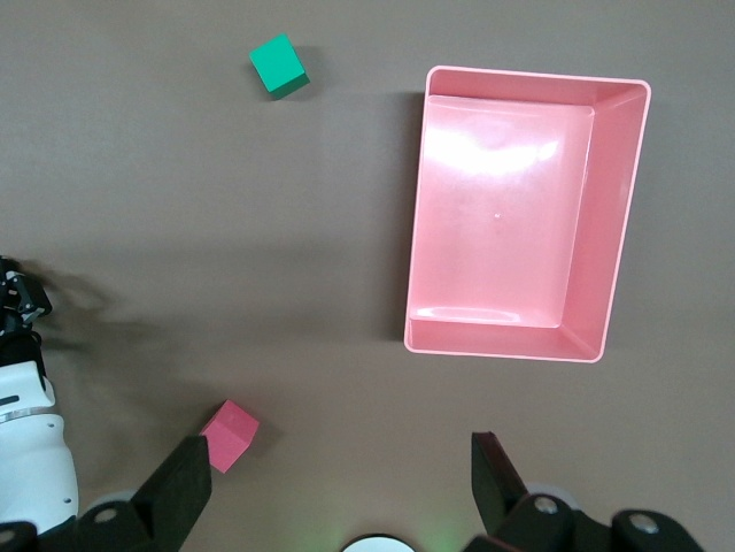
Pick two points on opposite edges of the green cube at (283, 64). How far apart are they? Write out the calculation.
Physical size ≈ 4.8 cm
Edges: (261, 76), (297, 57)
Size in the image = √((297 − 261)² + (76 − 57)²) = 41 px
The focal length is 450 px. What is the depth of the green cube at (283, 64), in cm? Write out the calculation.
Depth = focal length × physical size ÷ size in the image = 450 × 4.8 ÷ 41 = 52.7 cm
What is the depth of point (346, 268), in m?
0.611
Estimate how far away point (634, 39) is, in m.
0.545
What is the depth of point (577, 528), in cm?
9.9
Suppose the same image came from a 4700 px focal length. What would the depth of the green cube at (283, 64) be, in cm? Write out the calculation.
Depth = focal length × physical size ÷ size in the image = 4700 × 4.8 ÷ 41 = 550.2 cm
